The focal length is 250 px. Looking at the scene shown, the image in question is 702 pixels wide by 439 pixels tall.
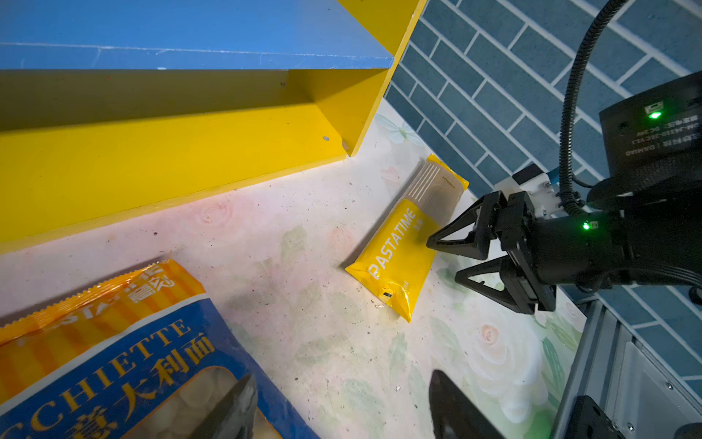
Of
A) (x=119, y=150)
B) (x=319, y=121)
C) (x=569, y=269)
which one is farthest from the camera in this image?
(x=319, y=121)

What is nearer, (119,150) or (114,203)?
(114,203)

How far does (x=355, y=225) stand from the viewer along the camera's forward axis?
335 mm

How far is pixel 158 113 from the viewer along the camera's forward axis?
30.0cm

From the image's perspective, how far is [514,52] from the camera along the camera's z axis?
1.354ft

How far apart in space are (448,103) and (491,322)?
1.367 ft

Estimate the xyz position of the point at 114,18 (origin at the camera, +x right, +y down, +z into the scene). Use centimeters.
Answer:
(-14.3, -13.2, 15.7)

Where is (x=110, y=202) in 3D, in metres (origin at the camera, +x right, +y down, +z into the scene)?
(-0.217, -0.034, 0.232)

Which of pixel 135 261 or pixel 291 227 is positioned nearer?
pixel 135 261

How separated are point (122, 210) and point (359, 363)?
10.46 inches

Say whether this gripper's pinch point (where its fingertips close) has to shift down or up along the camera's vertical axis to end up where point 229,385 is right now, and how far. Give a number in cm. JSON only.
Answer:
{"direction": "down", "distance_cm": 3.8}

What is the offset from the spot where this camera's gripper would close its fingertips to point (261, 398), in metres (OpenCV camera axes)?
(-0.055, 0.051, 0.076)

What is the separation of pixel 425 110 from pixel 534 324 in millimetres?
447

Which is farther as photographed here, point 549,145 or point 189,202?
point 549,145

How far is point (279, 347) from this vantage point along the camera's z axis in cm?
22.9

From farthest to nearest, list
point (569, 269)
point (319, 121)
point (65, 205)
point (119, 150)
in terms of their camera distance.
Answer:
1. point (319, 121)
2. point (119, 150)
3. point (65, 205)
4. point (569, 269)

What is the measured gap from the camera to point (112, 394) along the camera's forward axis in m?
0.13

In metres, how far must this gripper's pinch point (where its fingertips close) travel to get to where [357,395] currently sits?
0.16

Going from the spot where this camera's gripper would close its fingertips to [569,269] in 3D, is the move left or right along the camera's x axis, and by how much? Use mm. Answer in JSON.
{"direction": "right", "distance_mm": 175}

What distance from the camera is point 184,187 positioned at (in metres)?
0.26

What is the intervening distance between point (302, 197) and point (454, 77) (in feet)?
1.34

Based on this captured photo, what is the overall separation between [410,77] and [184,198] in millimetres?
533

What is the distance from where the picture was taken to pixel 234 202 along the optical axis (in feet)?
0.94

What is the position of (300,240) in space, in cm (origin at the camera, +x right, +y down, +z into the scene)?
(-4.9, 0.2, 29.2)

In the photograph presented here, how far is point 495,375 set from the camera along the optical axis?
0.974 feet

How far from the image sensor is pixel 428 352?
0.918 feet

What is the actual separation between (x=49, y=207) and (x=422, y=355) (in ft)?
1.24
